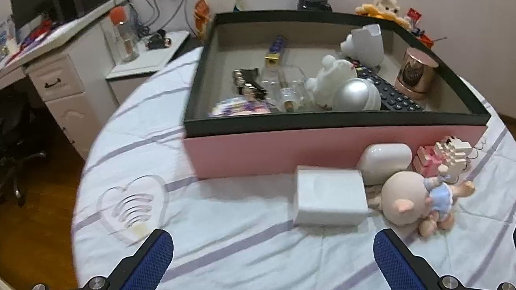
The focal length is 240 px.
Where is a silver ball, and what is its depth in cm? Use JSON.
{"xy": [356, 94], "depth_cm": 19.0}
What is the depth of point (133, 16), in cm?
92.5
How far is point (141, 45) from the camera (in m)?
0.97
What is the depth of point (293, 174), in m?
0.19
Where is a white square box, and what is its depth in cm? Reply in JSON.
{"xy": [330, 196], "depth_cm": 15.7}
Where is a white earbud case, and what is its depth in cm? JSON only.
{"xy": [386, 158], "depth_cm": 16.1}
